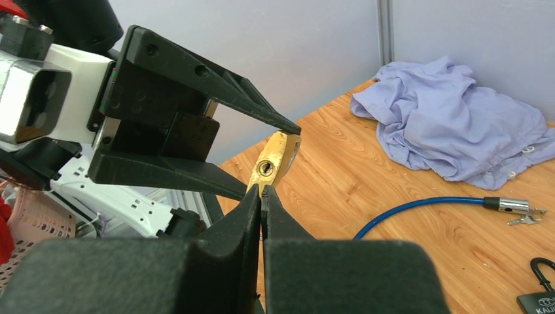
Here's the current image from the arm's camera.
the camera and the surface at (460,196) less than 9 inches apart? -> No
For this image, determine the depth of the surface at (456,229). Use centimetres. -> It's 50.0 centimetres away.
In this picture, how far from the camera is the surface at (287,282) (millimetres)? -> Around 31 millimetres.
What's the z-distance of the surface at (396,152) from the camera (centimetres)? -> The camera is 64.7 centimetres from the surface at (396,152).
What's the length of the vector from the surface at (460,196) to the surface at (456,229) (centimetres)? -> Roughly 7.2 centimetres.
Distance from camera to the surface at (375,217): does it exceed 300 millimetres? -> Yes
